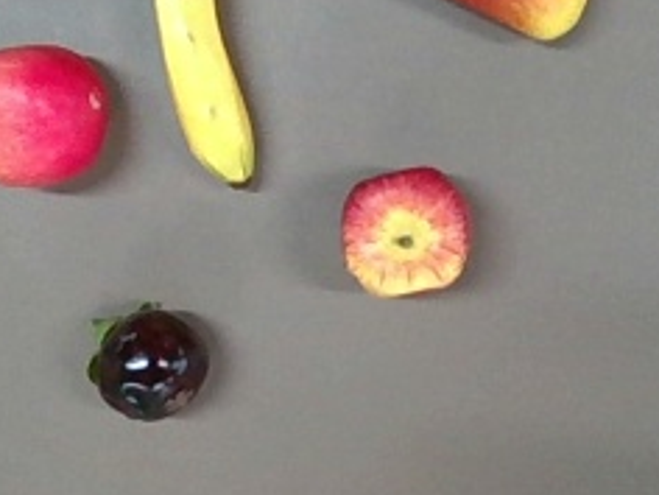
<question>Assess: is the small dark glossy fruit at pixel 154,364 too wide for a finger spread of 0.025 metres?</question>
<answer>yep</answer>
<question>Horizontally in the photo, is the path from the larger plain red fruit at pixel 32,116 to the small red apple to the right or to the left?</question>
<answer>right</answer>
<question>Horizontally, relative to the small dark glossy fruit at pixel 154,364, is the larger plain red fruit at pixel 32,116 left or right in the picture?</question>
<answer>left</answer>
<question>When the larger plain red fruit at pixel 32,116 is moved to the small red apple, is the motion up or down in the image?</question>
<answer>down</answer>
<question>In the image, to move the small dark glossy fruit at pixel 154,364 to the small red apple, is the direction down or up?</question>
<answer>up</answer>
